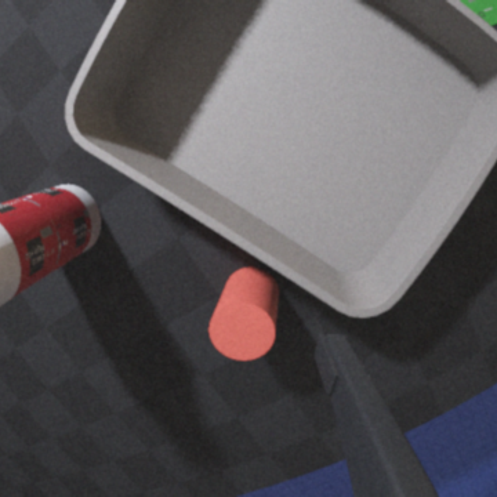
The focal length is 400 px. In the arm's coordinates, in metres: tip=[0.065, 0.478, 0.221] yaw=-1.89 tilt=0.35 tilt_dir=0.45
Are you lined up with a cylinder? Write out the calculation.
Cylinder: at (246, 315)
Where the gripper would land: (228, 208)
Error right in the picture ≈ 0.020 m
Error up in the picture ≈ -0.047 m
Picture right, in the arm's axes = (cos(yaw), sin(yaw)) = (cos(-1.89), sin(-1.89)) = (-0.314, -0.949)
Picture up, in the arm's axes = (-sin(yaw), cos(yaw)) = (0.949, -0.314)
Move = error right × picture right + error up × picture up = 0.020 × (-0.314, -0.949) + (-0.047) × (0.949, -0.314) = (-0.051, -0.004) m
Goal = tip + move = (0.065, 0.478) + (-0.051, -0.004) = (0.014, 0.474) m
Distance to move = √((-0.051)² + (-0.004)²) = 0.051 m
Lined up (within 0.02 m)? 0.051 ≥ 0.02, so no
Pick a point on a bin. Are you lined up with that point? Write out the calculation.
Bin: at (307, 127)
Where the gripper would land: (228, 208)
Error right in the picture ≈ 0.050 m
Error up in the picture ≈ 0.053 m
Picture right, in the arm's axes = (cos(yaw), sin(yaw)) = (cos(-1.89), sin(-1.89)) = (-0.314, -0.949)
Picture up, in the arm's axes = (-sin(yaw), cos(yaw)) = (0.949, -0.314)
Move = error right × picture right + error up × picture up = 0.050 × (-0.314, -0.949) + 0.053 × (0.949, -0.314) = (0.035, -0.064) m
Goal = tip + move = (0.065, 0.478) + (0.035, -0.064) = (0.100, 0.414) m
Distance to move = √(0.035² + (-0.064)²) = 0.073 m
Lined up (within 0.02 m)? 0.073 ≥ 0.02, so no
